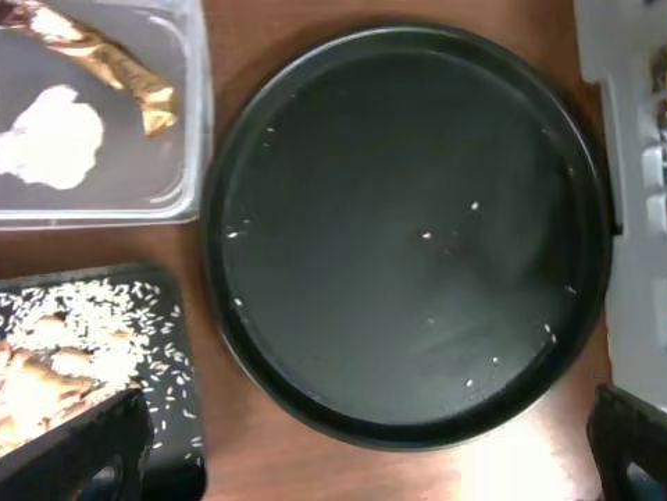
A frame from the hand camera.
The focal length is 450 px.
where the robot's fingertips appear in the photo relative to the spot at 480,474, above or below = Above.
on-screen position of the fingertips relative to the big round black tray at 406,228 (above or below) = Below.
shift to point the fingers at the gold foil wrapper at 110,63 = Left 192 mm / up 52 mm.
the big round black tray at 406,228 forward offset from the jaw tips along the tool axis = 298 mm.
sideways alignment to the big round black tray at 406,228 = Right 29 mm.
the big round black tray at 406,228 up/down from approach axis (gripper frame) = Down 86 mm.
